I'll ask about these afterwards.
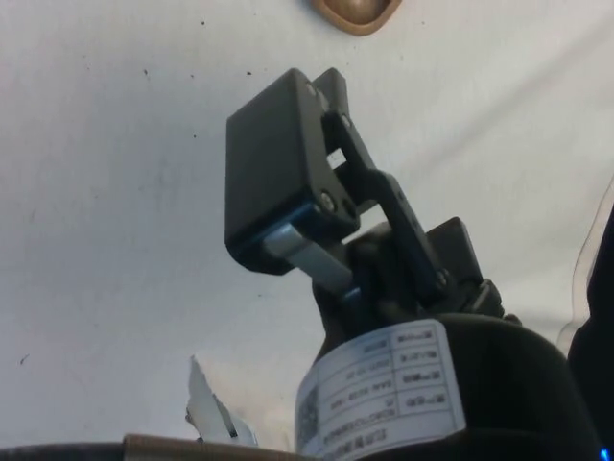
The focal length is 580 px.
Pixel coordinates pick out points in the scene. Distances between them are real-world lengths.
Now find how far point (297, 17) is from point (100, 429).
about 49.1 cm

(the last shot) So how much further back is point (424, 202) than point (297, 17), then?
about 12.8 cm

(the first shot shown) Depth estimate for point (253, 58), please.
about 39.7 cm

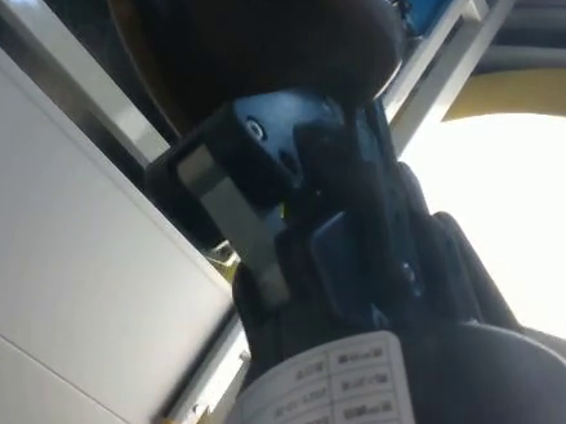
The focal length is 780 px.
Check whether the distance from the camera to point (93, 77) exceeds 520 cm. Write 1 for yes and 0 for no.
0

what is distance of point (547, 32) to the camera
about 249.2 cm

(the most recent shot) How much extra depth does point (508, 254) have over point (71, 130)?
about 60.9 cm

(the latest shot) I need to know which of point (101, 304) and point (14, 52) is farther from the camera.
point (14, 52)

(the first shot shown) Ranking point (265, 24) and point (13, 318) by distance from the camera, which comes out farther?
point (13, 318)

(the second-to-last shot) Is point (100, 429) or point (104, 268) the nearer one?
point (104, 268)

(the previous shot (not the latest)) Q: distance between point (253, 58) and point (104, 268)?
about 22.3 cm

